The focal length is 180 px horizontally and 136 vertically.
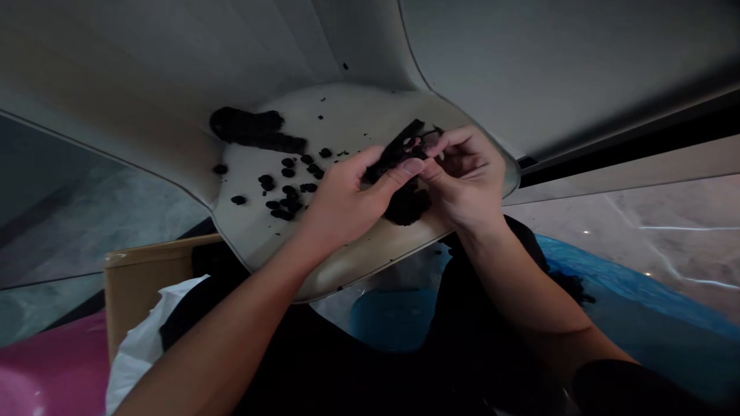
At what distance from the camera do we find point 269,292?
13.9 cm

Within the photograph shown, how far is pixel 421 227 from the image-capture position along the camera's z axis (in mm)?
265

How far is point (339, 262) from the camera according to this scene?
0.263 metres

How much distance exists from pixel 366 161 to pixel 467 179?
0.093 m

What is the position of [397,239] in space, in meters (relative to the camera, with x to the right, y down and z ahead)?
(0.039, 0.059, 0.265)

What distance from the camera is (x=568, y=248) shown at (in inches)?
19.49

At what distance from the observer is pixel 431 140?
0.462ft

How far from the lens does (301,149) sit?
0.297 m

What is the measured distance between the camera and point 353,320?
0.641m

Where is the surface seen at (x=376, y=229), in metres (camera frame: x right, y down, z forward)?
(0.008, 0.041, 0.262)

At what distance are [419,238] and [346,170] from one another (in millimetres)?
184

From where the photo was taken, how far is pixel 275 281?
140 mm

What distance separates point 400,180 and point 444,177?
0.041 m

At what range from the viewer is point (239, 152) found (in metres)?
0.305

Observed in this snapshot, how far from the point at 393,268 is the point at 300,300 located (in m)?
0.481

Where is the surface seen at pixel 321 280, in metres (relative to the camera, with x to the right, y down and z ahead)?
(-0.069, 0.139, 0.263)
